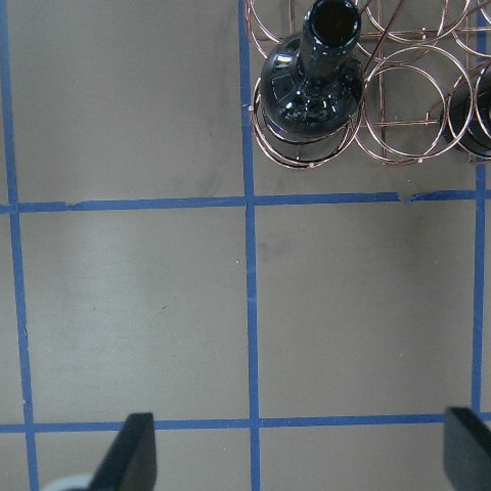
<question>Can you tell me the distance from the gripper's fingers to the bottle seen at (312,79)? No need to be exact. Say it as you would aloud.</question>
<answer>twenty centimetres</answer>
